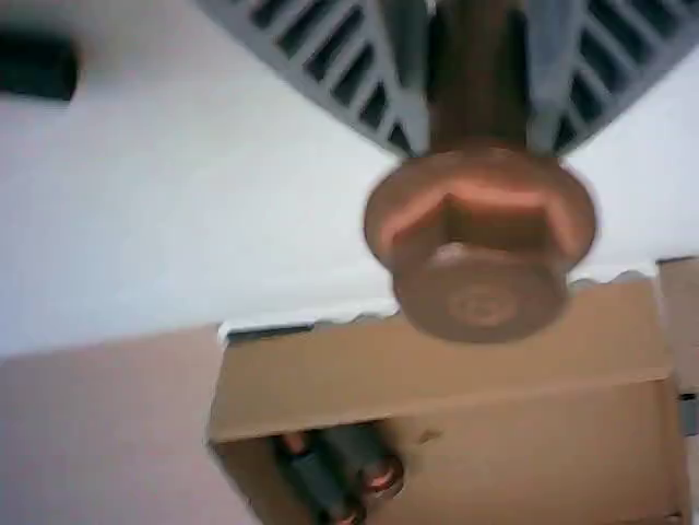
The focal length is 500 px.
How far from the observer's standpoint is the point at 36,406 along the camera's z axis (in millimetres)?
271

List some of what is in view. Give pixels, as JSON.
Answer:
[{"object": "held bolt", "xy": [481, 242]}]

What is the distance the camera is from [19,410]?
0.27m

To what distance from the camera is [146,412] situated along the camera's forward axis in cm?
27.2

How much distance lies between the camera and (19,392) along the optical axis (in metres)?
0.27

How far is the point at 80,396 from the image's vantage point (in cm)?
27.1
